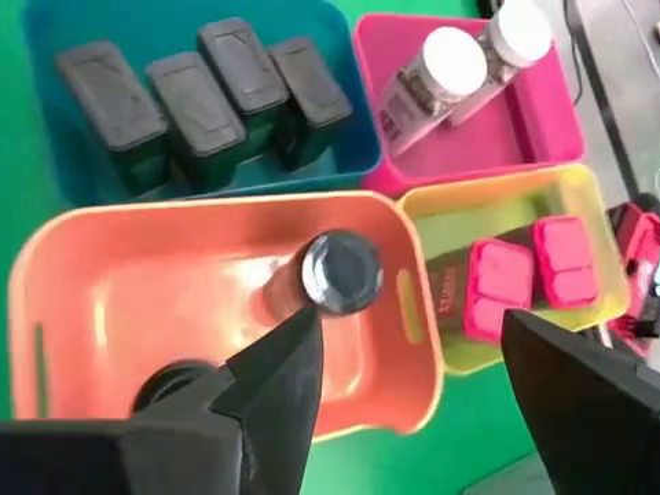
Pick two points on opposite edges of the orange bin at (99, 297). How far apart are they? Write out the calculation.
Actual size ≈ 21.1 cm
Opposite edges: (10, 335), (432, 309)
Apparent size = √((432 - 10)² + (335 - 309)²) = 423 px
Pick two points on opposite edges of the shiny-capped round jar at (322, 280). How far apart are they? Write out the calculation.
Actual size ≈ 4.0 cm
Opposite edges: (320, 234), (324, 314)
Apparent size = √((324 - 320)² + (314 - 234)²) = 80 px
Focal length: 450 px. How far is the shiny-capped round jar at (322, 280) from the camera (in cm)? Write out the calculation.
Distance from the camera = focal length × actual size / apparent size = 450 × 4.0 / 80 = 22.5 cm
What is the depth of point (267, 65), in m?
0.259
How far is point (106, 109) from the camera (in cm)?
22.3
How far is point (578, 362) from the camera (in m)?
0.075
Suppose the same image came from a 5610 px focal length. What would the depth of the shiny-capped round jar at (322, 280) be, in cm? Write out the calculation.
Distance from the camera = focal length × actual size / apparent size = 5610 × 4.0 / 80 = 280.5 cm
